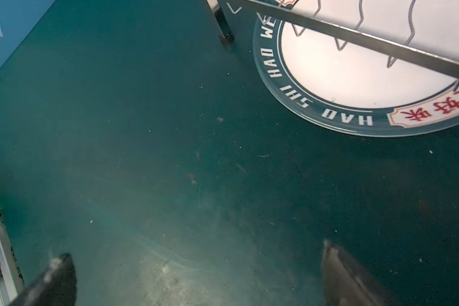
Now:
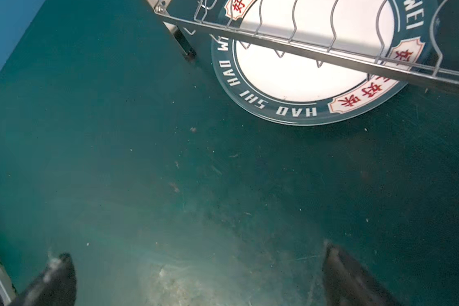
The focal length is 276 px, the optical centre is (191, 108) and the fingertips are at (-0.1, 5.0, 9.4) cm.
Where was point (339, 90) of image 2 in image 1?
[404, 100]
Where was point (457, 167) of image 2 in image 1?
out of view
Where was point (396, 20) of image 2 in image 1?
out of view
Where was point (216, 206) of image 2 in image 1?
[236, 208]
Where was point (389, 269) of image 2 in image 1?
out of view
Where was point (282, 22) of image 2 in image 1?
[344, 13]
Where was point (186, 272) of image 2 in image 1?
[192, 274]
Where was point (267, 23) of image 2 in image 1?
[324, 12]
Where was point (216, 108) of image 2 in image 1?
[249, 100]
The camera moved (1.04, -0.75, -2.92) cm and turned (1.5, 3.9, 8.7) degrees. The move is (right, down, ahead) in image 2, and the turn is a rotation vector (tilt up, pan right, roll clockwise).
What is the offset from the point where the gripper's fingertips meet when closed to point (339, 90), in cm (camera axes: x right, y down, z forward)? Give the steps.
Same point in image 1: (404, 100)
Lens distortion: small
With the camera's turn undone = (404, 100) rotated by (-1.5, -3.9, -8.7) degrees = (372, 78)
Disparity in x = 372 - 339 = 33 px
Pixels from centre = 372 - 191 = 181 px
Depth = (focal length × move right - pixels from centre × move ahead) / disparity = (276 × 1.04 - 181 × (-2.92)) / 33 = (287.04 - (-528.52)) / 33 = 815.56 / 33 = 24.7 cm
Right of the camera = (x - centre x) × depth / focal length = (339 - 191) × 24.7 / 276 = 13.2 cm
Down from the camera = (y - centre y) × depth / focal length = (90 - 108) × 24.7 / 276 = -1.6 cm
From the fingertips = (right, down, depth) - fingertips = (13.2, -1.6, 24.7) - (-0.1, 5.0, 9.4) = (13.3, -6.6, 15.3) cm
Between the fingers? no
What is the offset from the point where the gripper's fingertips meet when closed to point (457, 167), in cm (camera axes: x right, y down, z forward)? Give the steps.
Same point in image 1: out of view, so can't triangulate
Depth by eye ≈ 19.8 cm
Right of the camera ≈ 19.1 cm
Down from the camera ≈ 4.0 cm
From the fingertips = (right, down, depth) - fingertips = (19.1, 4.0, 19.8) - (-0.1, 5.0, 9.4) = (19.2, -1.0, 10.4) cm
Between the fingers? no
